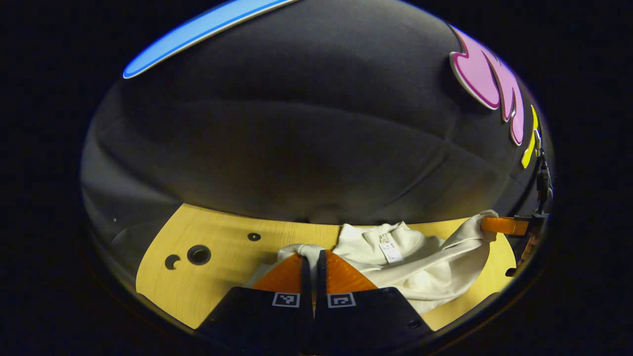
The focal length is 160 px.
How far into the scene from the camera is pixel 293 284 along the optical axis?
7.7 cm

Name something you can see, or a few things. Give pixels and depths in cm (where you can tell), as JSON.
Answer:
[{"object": "single white long-sleeved garment", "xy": [425, 267]}, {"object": "pale wooden bench", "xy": [217, 237], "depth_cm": 24.9}]

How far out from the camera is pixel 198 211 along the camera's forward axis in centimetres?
29.3

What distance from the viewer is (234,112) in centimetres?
13.3

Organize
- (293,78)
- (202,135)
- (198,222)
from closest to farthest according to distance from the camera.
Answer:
1. (293,78)
2. (202,135)
3. (198,222)

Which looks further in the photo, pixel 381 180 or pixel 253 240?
pixel 253 240

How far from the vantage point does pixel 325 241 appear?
280mm

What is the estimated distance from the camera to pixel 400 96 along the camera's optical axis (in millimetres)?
116

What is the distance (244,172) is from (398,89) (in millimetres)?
215

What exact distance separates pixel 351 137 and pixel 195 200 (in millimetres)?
339

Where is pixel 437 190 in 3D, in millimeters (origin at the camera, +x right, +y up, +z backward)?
(212, -17, -218)

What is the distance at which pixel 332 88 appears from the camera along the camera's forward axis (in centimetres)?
11.8

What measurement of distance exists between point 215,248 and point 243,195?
0.439ft

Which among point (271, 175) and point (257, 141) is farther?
point (271, 175)

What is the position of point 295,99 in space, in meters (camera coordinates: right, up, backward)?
(-0.019, 0.086, -0.126)

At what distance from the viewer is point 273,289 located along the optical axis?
71 millimetres

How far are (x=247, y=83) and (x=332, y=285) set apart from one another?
0.19 metres

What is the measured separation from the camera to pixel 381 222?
30.6 cm
